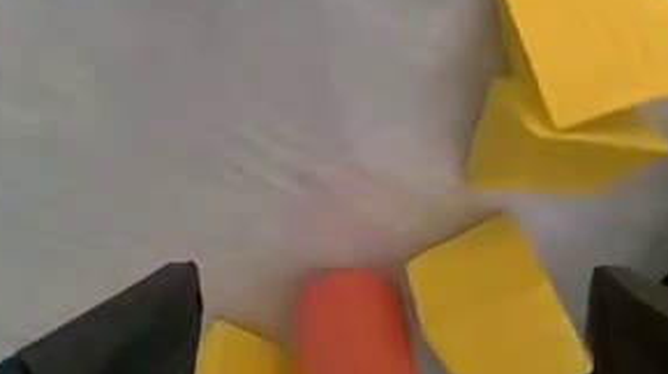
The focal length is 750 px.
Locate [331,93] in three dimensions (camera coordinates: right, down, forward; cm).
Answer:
(-0.1, -2.1, 17.0)

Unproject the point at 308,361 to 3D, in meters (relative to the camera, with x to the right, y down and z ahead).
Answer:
(-0.006, 0.040, 0.175)

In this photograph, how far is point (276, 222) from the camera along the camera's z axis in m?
0.188

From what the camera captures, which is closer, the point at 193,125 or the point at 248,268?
the point at 193,125

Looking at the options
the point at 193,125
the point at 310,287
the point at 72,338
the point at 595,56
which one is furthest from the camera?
the point at 310,287

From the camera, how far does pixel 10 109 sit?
168 millimetres

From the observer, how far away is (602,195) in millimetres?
188

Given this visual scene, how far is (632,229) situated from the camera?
7.67 inches

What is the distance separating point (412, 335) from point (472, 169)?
5.4 centimetres

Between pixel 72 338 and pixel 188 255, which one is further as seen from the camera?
pixel 188 255

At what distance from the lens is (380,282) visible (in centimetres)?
19.3

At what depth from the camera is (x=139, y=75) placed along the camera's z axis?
16.6 cm

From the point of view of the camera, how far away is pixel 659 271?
0.665 feet

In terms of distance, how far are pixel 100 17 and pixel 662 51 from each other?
11.4 centimetres

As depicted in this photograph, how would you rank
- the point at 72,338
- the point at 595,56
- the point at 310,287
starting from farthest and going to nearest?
the point at 310,287
the point at 595,56
the point at 72,338

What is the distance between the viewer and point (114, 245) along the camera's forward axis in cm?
18.9

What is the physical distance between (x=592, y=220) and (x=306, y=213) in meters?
0.073

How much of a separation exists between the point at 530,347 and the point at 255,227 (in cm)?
7.2

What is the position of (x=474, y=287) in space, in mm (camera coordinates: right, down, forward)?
(33, 24, 178)

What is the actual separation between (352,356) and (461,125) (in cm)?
5.9

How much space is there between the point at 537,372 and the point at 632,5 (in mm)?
84

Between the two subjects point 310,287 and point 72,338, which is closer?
point 72,338

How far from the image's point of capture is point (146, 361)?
8.3 centimetres
